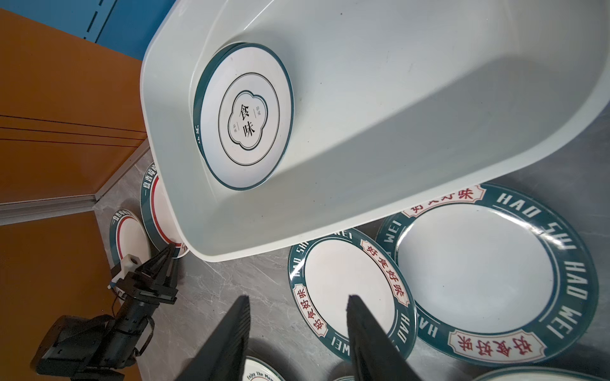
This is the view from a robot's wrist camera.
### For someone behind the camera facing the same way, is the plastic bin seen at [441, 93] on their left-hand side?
No

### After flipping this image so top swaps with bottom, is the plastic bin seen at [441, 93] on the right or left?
Right

